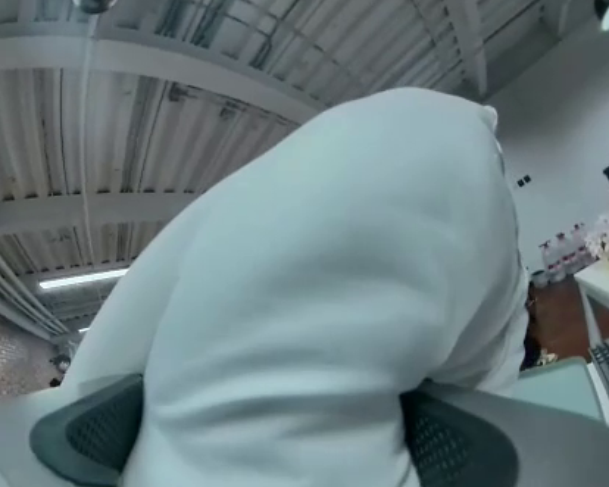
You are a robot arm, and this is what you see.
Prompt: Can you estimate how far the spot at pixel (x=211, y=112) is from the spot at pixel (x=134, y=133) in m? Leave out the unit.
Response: 0.71

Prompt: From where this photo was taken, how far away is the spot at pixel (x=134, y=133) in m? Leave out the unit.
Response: 1.49

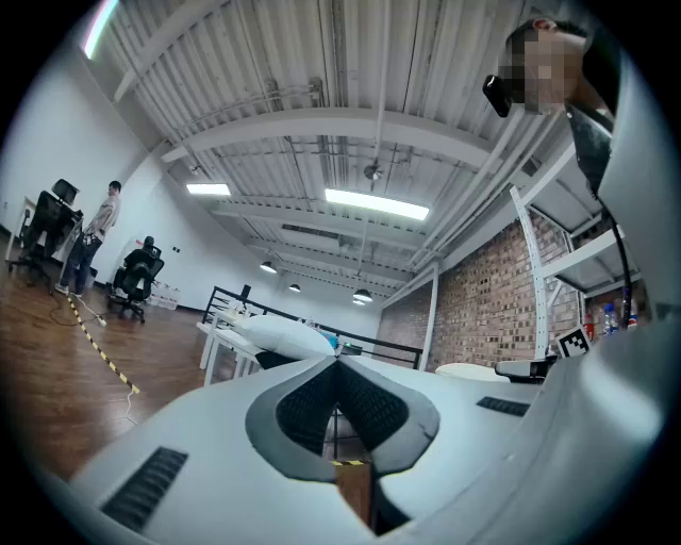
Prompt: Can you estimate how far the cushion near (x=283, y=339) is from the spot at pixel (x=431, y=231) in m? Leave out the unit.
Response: 2.97

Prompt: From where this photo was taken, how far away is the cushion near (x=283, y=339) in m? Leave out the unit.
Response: 0.87

